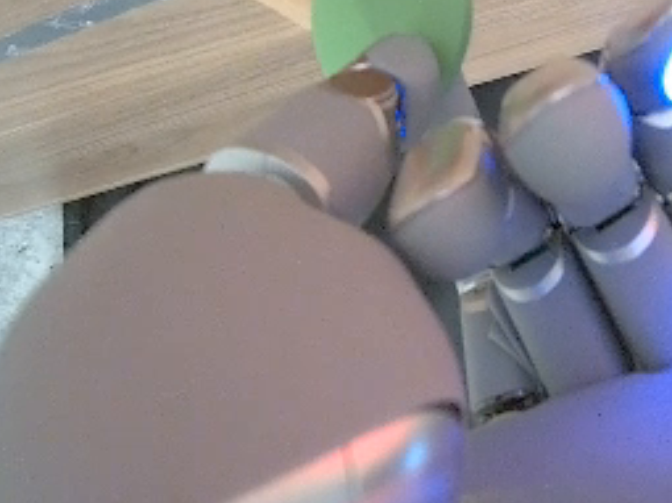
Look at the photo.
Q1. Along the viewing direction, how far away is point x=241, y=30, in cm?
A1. approximately 39.4 centimeters

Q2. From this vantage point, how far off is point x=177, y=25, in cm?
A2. approximately 38.4 centimeters

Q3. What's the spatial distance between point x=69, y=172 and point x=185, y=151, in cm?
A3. approximately 10.6 centimeters

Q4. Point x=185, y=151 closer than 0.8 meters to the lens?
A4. yes

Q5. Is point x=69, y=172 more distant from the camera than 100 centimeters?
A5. no

